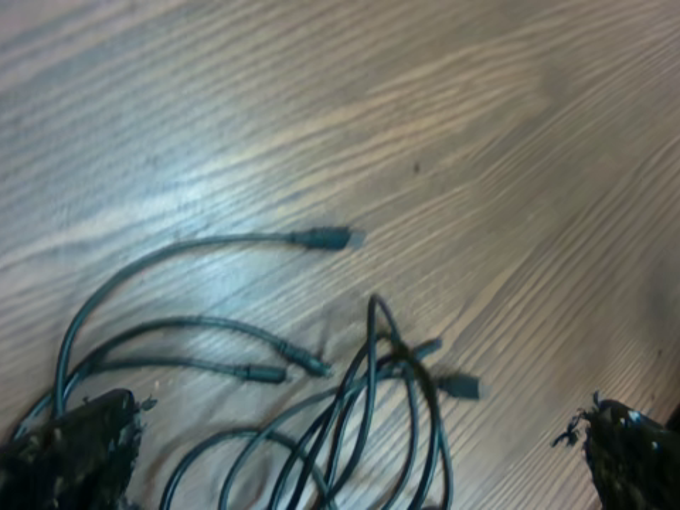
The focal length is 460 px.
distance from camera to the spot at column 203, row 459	0.26 m
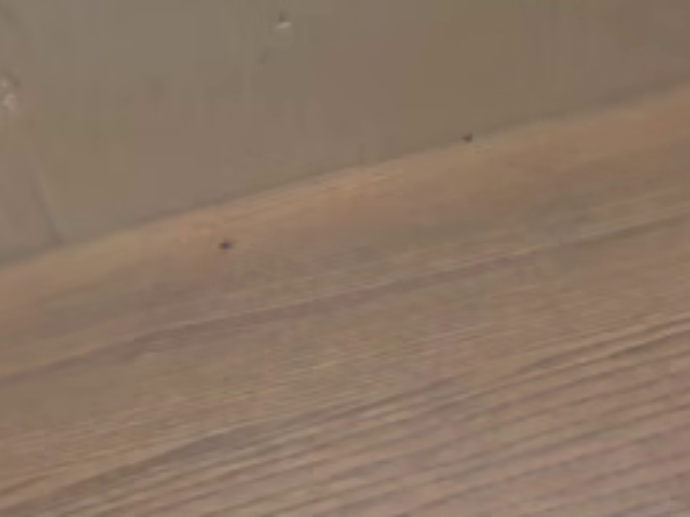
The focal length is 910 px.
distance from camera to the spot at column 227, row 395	0.44 m
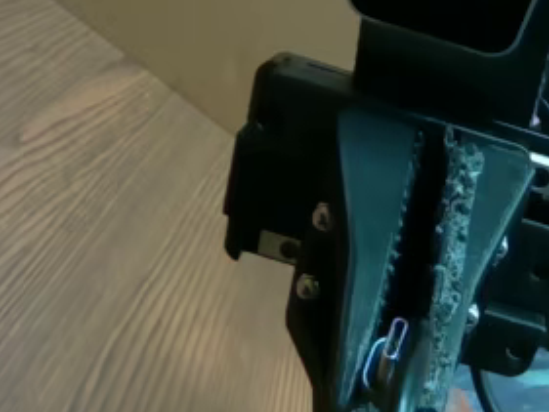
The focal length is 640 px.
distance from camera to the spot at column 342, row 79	0.17 m
